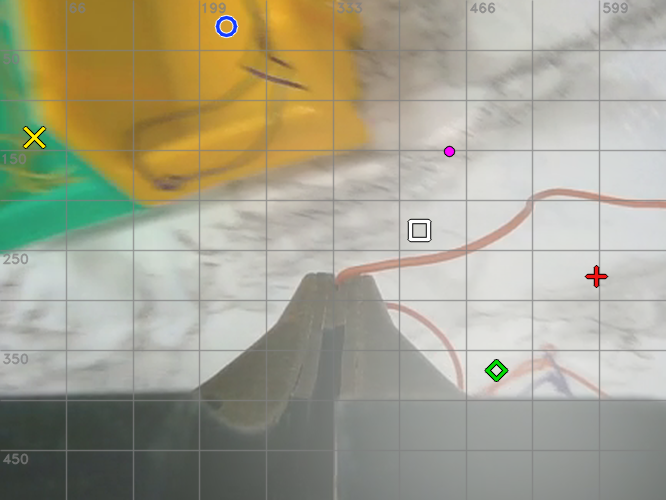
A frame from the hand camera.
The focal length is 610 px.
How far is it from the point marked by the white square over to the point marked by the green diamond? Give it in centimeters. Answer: Roughly 7.3 centimetres in a straight line.
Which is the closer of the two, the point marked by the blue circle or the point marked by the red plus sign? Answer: the point marked by the red plus sign
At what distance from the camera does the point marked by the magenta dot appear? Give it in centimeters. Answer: It's about 27.1 centimetres away.
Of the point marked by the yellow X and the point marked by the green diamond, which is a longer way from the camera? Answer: The point marked by the yellow X is the farther one.
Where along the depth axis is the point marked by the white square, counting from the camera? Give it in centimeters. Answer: 28.1 centimetres from the camera.
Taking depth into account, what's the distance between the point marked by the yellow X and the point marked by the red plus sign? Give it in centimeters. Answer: I'd say 31.9 centimetres.
